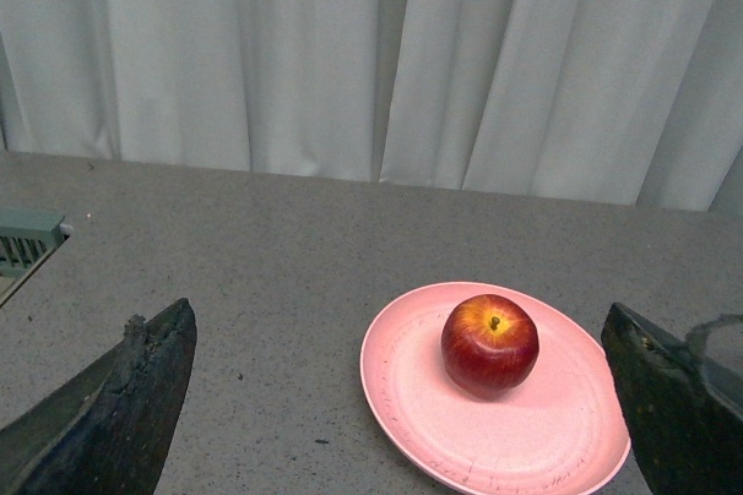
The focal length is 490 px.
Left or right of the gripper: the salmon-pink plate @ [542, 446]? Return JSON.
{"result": "right"}
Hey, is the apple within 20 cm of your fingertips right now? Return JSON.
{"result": false}
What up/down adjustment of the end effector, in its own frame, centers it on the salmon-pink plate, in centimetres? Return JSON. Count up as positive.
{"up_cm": -27.7}
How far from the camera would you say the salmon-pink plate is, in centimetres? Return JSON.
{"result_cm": 38.6}
